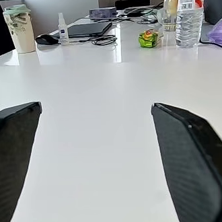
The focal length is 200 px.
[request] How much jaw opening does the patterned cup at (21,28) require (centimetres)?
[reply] 7.4
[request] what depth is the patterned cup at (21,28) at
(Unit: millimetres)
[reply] 699
